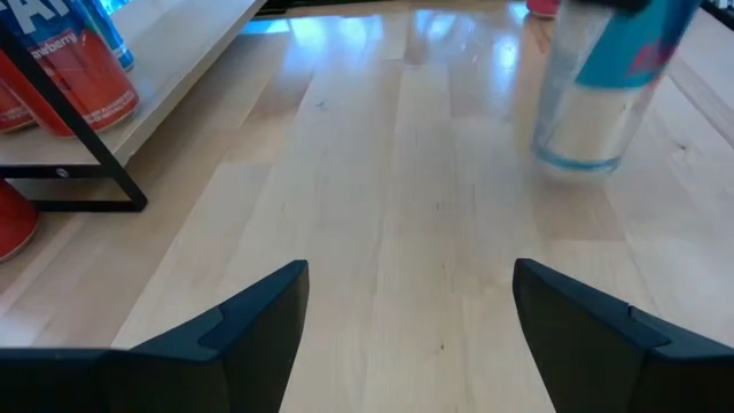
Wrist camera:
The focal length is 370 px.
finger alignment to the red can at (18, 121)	left 26.3 centimetres; up 2.6 centimetres
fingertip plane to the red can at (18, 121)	17.2 centimetres
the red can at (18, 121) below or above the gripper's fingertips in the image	above
